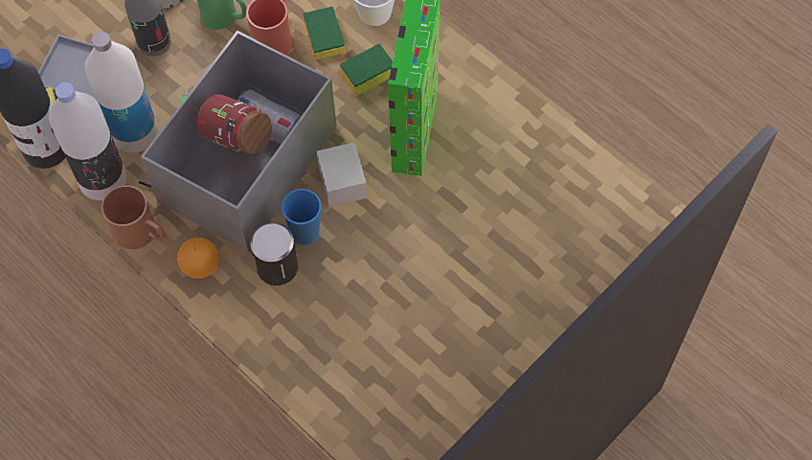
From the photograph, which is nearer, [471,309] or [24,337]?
[471,309]

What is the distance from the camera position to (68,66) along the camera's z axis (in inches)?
106.65

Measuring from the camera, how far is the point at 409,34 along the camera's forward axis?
237.2 centimetres

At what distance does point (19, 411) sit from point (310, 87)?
1.222 metres

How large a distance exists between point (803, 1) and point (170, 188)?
2018 millimetres

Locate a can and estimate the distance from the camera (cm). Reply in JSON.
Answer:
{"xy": [274, 254], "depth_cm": 241.2}

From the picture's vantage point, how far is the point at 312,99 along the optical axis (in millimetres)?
2595

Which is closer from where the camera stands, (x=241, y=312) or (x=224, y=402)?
(x=241, y=312)

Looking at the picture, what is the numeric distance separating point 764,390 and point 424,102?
1.317m

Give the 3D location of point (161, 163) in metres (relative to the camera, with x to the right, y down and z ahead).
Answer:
(-0.434, -0.118, 2.508)

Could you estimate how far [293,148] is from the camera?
2489 millimetres

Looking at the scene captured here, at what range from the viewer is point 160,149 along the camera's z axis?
2.478m

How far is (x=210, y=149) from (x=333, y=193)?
0.267 m

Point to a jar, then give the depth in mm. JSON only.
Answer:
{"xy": [234, 125], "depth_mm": 2431}

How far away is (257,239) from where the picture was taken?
7.956ft

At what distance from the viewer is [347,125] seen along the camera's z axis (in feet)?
8.692

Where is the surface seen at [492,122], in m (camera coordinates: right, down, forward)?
(0.162, -0.202, 2.649)

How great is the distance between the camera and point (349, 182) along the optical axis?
2526mm

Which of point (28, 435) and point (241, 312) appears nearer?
point (241, 312)
